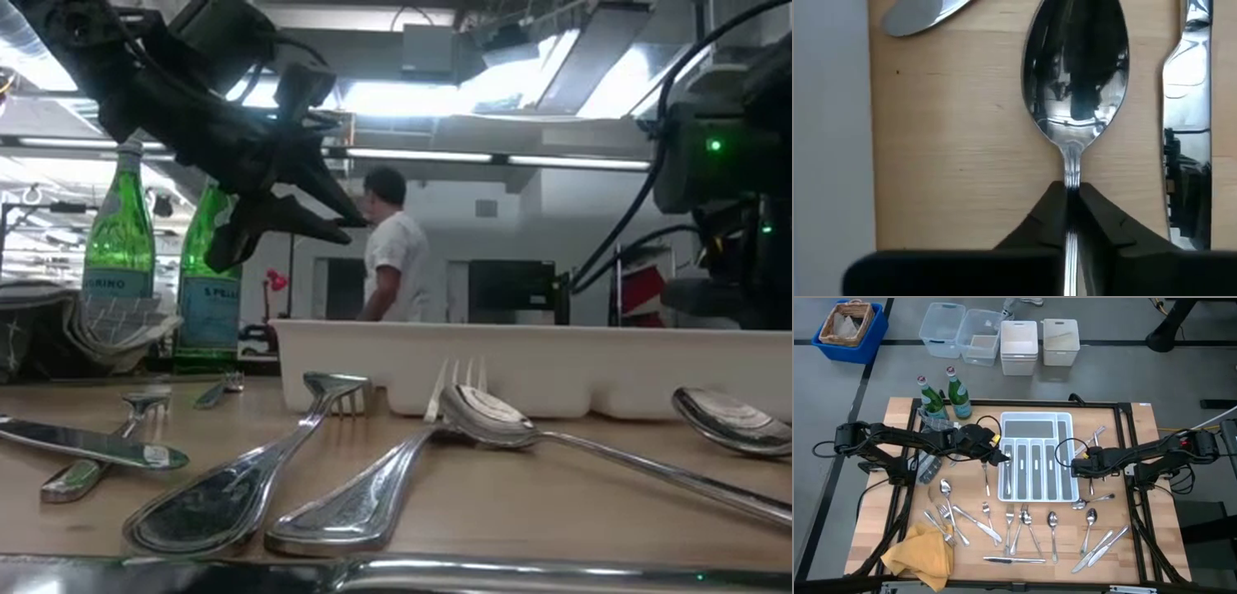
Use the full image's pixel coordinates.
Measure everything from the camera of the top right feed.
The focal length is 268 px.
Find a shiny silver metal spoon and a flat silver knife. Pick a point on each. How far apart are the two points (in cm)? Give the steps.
Shiny silver metal spoon: pixel (1074, 75), depth ~ 9.5 cm
Flat silver knife: pixel (1187, 123), depth ~ 10.5 cm
Offset across the image ~ 4.9 cm
Depth offset = 10.5 - 9.5 = 1.0 cm
Total distance = sqrt(offset across the image**2 + depth offset**2) = sqrt(4.9**2 + 1.0**2) = 5.0 cm
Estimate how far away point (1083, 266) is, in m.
0.088
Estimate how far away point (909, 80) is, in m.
0.100
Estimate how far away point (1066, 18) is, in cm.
9.3
